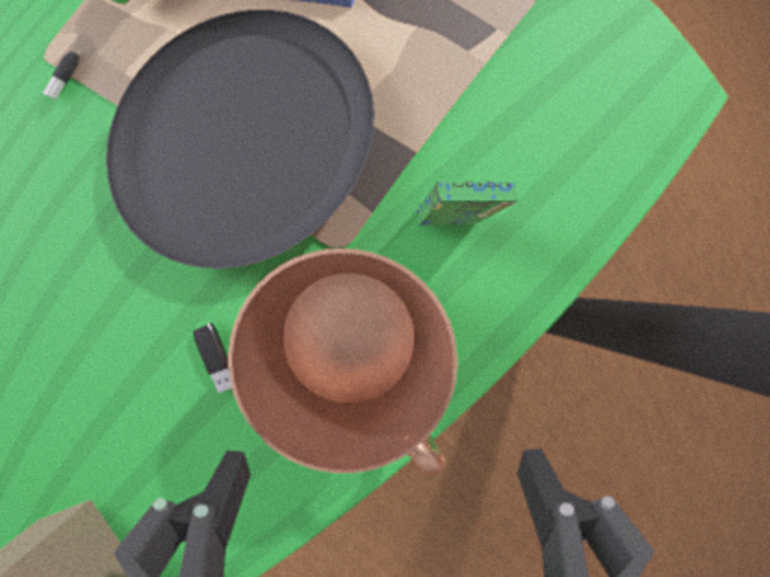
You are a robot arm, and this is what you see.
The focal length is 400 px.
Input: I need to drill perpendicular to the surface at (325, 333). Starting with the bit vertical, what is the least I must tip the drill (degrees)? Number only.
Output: 0
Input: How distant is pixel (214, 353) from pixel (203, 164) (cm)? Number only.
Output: 11
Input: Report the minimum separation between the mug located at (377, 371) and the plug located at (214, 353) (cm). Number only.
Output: 3
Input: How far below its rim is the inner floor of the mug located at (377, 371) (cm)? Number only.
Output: 8
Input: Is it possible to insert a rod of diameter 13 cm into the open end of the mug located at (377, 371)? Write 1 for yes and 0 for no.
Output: 0
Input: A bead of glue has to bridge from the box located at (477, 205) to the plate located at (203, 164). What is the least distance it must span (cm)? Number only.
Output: 4
